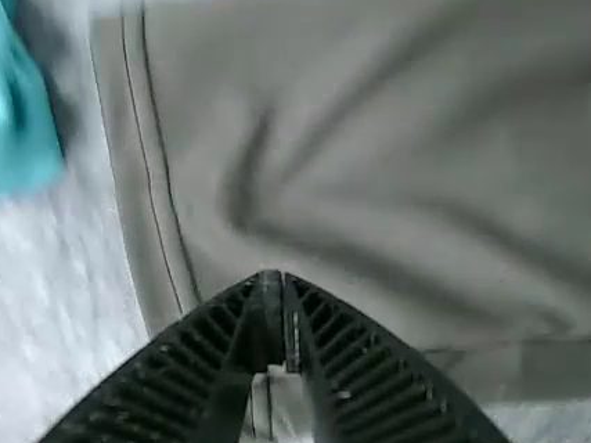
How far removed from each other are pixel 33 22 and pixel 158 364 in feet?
0.53

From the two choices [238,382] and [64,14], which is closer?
[238,382]

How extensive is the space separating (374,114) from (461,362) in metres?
0.09

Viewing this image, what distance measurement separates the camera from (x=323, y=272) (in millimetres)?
221

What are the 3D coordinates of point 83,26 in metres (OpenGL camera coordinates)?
(-0.074, 0.068, -0.218)

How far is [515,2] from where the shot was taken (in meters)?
0.21

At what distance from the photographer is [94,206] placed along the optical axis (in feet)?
0.74

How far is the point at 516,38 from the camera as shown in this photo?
208 millimetres

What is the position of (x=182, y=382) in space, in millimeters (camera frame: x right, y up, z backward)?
(-18, -25, -99)

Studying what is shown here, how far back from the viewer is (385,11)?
210 mm

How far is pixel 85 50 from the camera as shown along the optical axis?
0.719ft

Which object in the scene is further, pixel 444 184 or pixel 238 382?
pixel 444 184

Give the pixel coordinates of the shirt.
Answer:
[461,139]

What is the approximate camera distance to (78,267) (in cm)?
23.1

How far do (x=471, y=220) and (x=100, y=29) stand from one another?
0.14m

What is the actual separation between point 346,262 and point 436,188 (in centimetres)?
4.0

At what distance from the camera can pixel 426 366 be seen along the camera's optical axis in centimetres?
10.1

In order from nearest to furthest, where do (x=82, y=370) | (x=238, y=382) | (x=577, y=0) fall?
(x=238, y=382), (x=577, y=0), (x=82, y=370)
